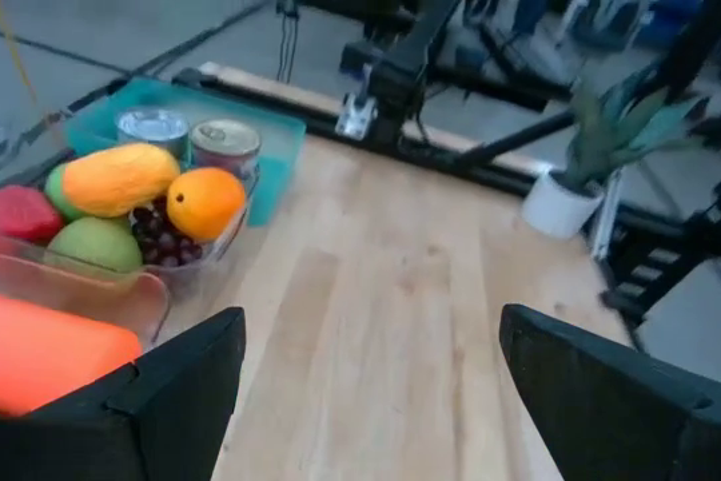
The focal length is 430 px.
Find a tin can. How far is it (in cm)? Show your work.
Pixel: (152, 126)
Edge pixels: (119, 118), (186, 137)
Size in the image = sqrt((186 - 119)^2 + (137 - 118)^2) = 70 px
Physical size: about 8.3 cm
Depth = focal length * physical size / size in the image = 430 * 8.3 / 70 = 51.0 cm
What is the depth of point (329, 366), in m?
0.410
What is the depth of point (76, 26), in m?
2.782
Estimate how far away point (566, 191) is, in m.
0.632
